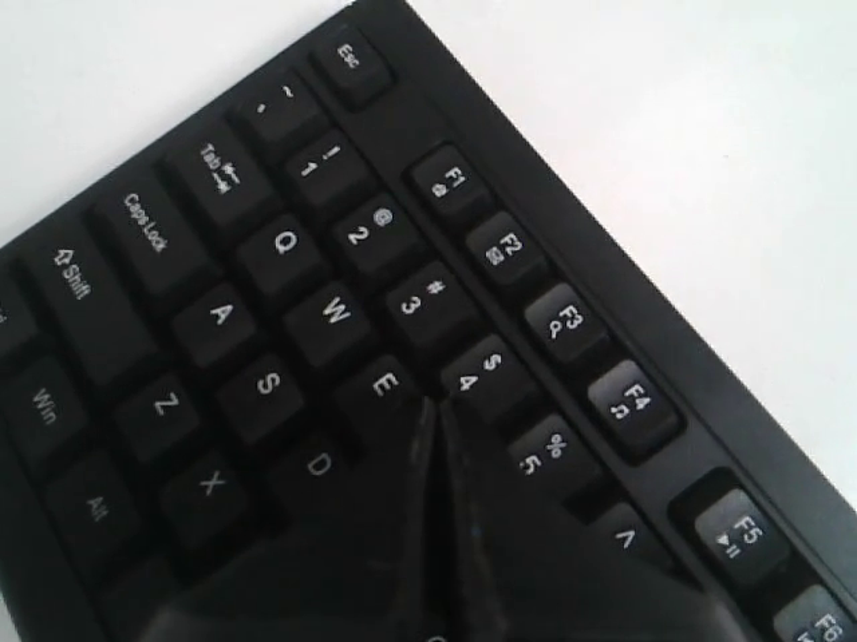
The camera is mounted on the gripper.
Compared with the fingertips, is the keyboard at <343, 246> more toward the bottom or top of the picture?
top
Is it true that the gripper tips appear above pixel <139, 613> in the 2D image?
yes
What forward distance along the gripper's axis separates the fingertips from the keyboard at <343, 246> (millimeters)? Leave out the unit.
32
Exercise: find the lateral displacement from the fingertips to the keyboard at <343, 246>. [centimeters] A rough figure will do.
left: 2
